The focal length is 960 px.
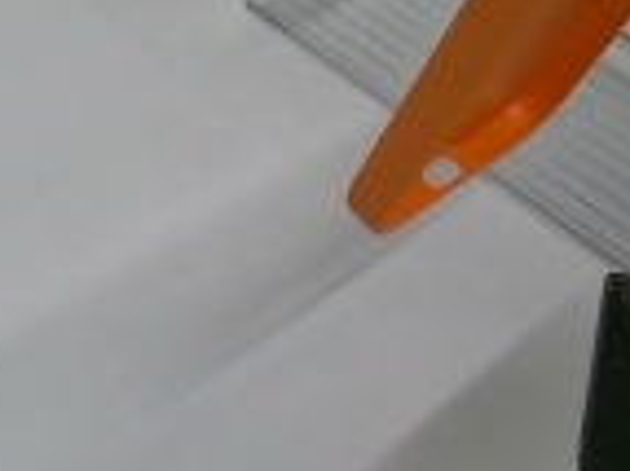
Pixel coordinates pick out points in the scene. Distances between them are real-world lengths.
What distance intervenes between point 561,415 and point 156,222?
0.463 feet

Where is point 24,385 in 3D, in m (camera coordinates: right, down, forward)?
(-0.083, 0.043, 0.265)

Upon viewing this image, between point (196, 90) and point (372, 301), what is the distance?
0.113 metres

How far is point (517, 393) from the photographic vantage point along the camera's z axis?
290mm

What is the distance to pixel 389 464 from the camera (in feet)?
0.873

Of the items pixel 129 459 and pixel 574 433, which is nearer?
pixel 129 459

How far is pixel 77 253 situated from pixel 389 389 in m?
0.107

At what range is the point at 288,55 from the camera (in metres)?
0.385

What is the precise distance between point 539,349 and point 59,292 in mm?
150

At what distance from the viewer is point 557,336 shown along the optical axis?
0.307m

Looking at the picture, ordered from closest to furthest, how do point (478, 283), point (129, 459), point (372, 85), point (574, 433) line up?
point (129, 459)
point (574, 433)
point (478, 283)
point (372, 85)

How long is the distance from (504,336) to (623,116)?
126 millimetres

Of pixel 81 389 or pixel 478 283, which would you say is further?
pixel 478 283

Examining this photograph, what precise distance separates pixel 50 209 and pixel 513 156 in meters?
0.166

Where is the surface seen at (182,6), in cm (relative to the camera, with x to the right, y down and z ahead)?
(-5.4, -9.2, 39.6)

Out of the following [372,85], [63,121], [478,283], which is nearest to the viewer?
[478,283]

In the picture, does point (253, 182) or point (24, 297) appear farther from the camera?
point (253, 182)

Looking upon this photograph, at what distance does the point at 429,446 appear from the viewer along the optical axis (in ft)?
0.894

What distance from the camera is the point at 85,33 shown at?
1.234 feet

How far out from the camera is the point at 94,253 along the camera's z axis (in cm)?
30.2

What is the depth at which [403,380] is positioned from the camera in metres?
0.286

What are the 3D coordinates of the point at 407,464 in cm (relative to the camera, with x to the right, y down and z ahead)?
(2.6, 6.5, 26.7)

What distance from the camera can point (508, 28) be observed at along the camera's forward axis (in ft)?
0.561
